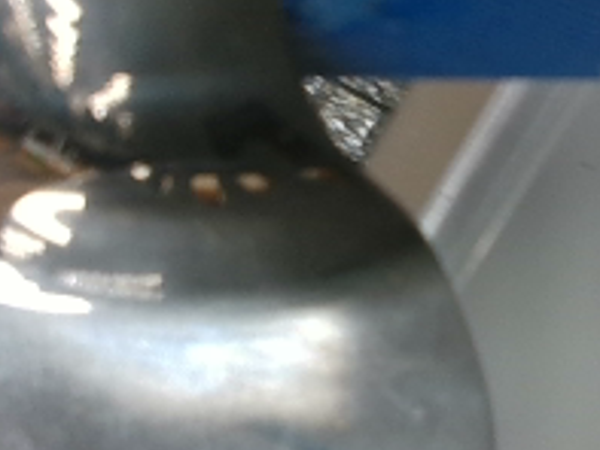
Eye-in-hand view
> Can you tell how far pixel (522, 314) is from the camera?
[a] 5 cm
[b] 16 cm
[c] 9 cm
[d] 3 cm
[b] 16 cm
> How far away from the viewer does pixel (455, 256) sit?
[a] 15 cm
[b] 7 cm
[a] 15 cm
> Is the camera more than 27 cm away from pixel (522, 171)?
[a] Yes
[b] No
[b] No
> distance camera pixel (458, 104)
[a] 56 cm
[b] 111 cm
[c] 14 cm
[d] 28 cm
[c] 14 cm
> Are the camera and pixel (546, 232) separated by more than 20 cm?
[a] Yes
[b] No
[b] No
